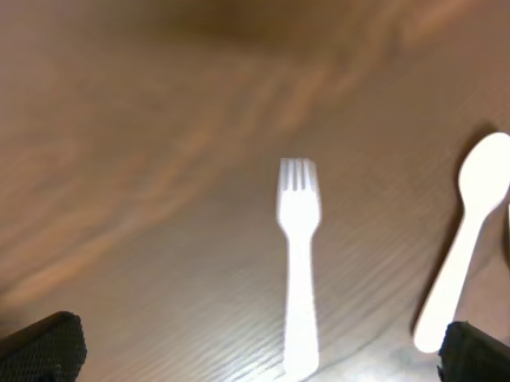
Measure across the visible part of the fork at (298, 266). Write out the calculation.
True size: about 16.1 cm
Edge pixels: (298, 159), (298, 379)
Size in the image = 379 - 159 = 220 px
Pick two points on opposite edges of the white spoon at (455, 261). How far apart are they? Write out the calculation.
True size: about 16.1 cm
Edge pixels: (426, 351), (499, 132)
Size in the image = sqrt((499 - 426)^2 + (351 - 132)^2) = 231 px
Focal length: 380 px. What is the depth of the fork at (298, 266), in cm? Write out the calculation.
Distance = focal length * true size / size in the image = 380 * 16.1 / 220 = 27.8 cm
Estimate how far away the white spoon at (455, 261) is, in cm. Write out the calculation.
Distance = focal length * true size / size in the image = 380 * 16.1 / 231 = 26.5 cm
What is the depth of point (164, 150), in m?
0.28
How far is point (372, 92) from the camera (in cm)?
26.5
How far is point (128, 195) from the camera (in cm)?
27.9
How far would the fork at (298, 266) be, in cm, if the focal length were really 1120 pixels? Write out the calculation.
Distance = focal length * true size / size in the image = 1120 * 16.1 / 220 = 82.0 cm
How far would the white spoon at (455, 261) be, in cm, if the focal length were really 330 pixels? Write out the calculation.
Distance = focal length * true size / size in the image = 330 * 16.1 / 231 = 23.0 cm
